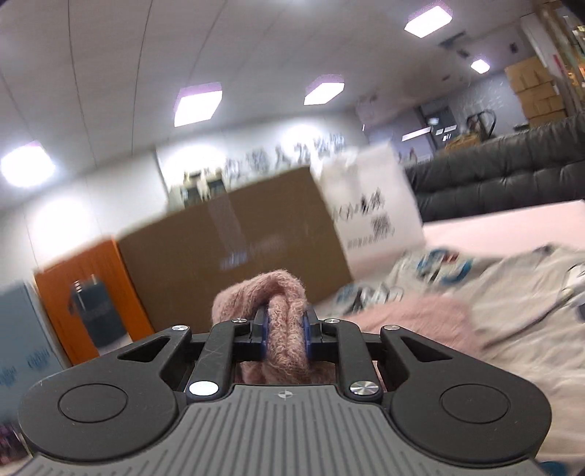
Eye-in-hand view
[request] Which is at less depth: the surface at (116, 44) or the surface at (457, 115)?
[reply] surface at (116, 44)
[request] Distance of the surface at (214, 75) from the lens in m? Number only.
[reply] 2.54
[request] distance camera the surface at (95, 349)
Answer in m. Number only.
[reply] 0.37
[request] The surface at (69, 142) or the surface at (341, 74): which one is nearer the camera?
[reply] surface at (69, 142)
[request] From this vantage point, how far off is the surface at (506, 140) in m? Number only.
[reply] 0.99
